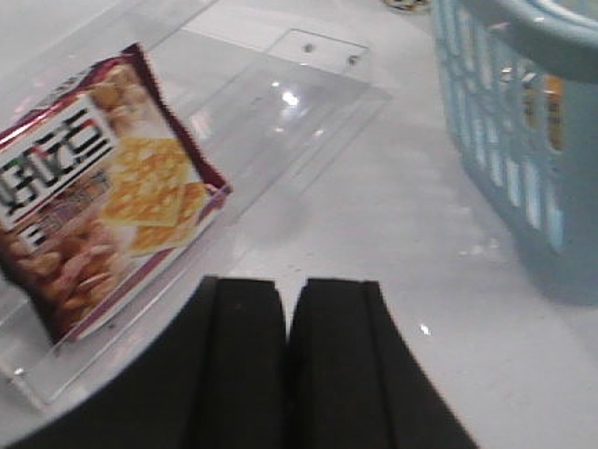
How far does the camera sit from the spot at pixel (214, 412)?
8.4 centimeters

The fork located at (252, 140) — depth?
not in frame

